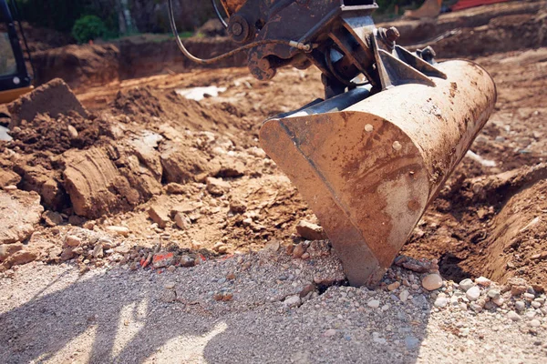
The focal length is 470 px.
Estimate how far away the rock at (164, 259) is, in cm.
365.0
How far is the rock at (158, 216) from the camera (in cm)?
464.8
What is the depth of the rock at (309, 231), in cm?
389.8
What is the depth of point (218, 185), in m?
5.238
